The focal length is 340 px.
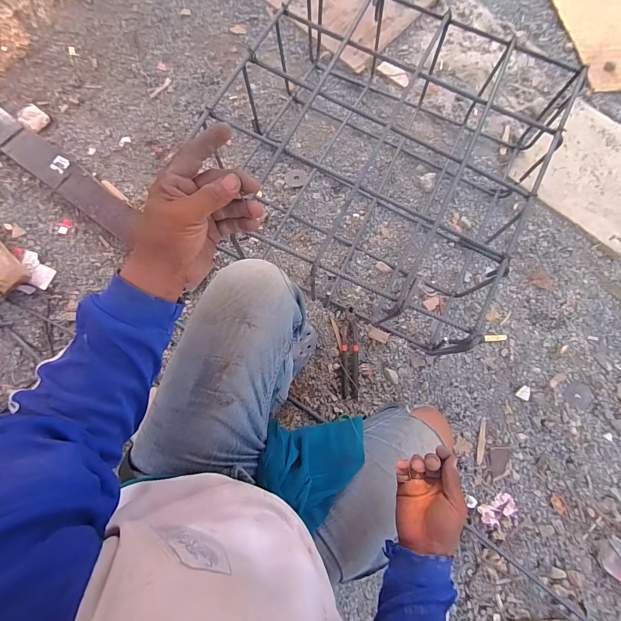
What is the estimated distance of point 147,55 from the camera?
1.045m

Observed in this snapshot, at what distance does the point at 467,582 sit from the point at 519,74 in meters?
1.408

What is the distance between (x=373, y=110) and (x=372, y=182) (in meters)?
0.236

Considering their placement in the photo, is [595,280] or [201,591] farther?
[595,280]

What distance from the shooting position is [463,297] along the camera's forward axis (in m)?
0.885

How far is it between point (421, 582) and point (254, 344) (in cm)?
33.6

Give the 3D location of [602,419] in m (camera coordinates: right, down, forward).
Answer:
(0.751, 0.278, 0.828)

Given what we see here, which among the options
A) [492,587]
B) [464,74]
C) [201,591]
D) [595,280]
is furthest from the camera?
[464,74]

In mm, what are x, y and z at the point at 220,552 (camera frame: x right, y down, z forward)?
(-63, 174, 253)

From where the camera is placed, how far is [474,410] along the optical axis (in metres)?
0.827

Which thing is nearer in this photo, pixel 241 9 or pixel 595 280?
pixel 595 280

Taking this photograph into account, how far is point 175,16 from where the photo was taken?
1071mm

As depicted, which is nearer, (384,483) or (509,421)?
(384,483)

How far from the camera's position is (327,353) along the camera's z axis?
2.788ft

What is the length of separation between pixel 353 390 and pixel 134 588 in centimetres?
68.1

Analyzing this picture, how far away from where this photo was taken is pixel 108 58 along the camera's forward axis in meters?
1.047

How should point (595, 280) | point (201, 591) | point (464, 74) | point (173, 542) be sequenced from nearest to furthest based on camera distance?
point (201, 591)
point (173, 542)
point (595, 280)
point (464, 74)

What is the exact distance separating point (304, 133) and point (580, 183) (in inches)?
32.04

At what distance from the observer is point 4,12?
108.9 centimetres

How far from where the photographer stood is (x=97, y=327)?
12.31 inches

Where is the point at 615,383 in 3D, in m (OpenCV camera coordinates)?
(0.803, 0.191, 0.845)

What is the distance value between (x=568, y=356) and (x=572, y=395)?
98mm

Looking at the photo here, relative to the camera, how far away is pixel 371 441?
576 millimetres
